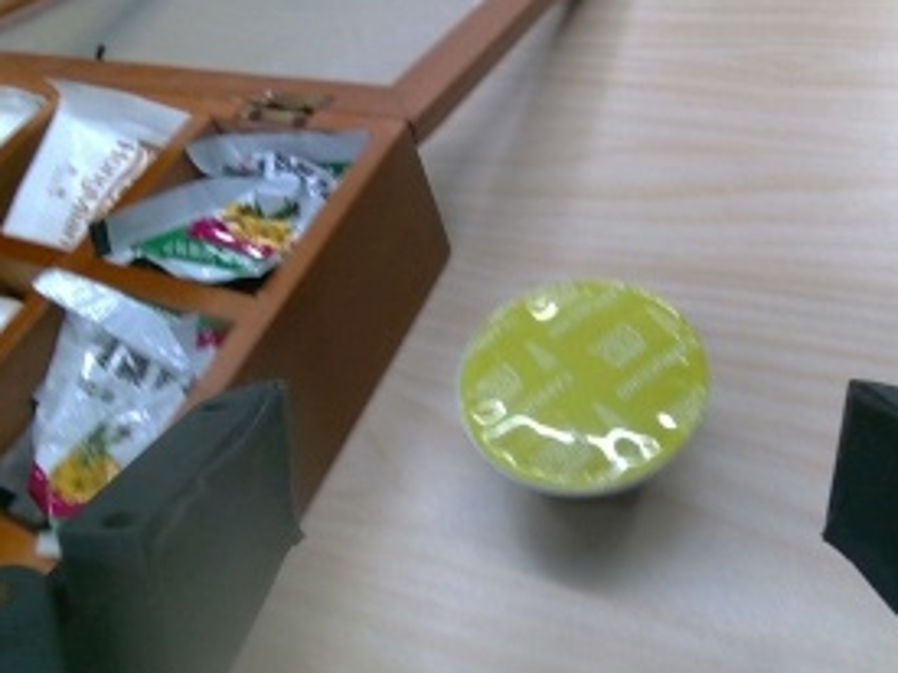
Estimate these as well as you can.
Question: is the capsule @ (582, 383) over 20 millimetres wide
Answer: yes

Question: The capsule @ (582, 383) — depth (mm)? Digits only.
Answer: 149

